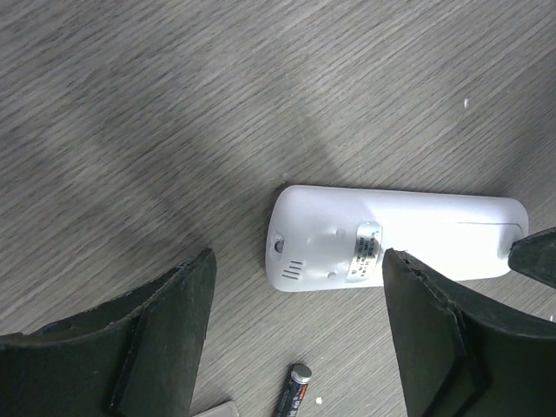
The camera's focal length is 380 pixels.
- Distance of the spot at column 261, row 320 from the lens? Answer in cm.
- Estimated at 17.5 cm.
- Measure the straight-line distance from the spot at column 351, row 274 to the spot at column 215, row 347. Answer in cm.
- Looks like 7.1 cm.
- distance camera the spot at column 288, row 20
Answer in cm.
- Close to 13.3 cm.
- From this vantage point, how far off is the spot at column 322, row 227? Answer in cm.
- Close to 14.5 cm.
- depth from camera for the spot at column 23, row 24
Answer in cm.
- 11.3 cm.
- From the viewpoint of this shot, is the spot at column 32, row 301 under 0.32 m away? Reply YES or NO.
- YES
